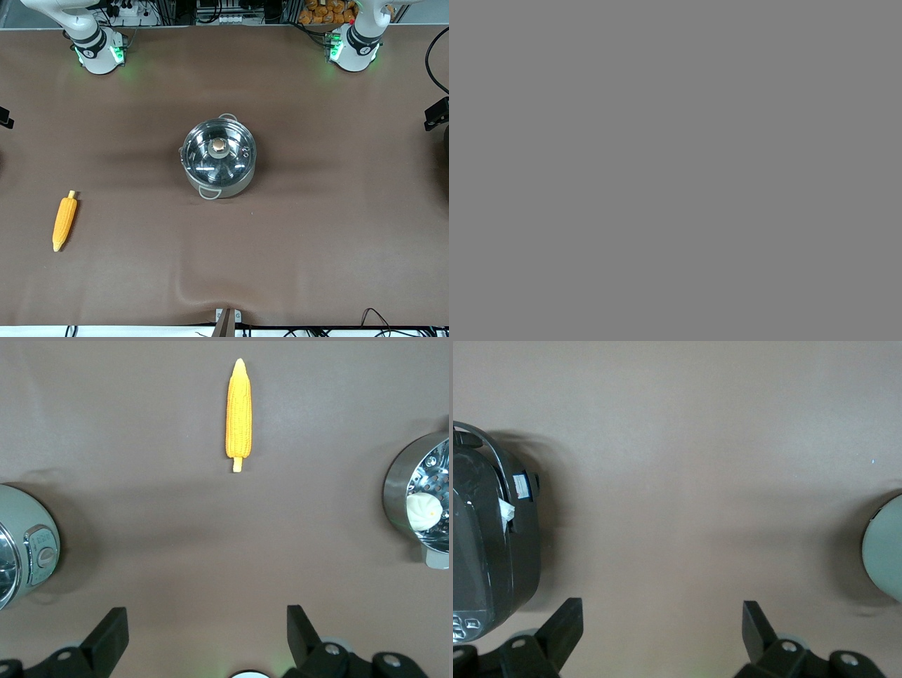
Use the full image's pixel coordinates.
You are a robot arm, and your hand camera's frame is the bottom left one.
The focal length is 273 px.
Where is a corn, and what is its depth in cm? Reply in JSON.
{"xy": [238, 411], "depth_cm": 50.3}
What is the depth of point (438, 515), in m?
0.542
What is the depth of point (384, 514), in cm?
58.2
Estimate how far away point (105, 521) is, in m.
0.600
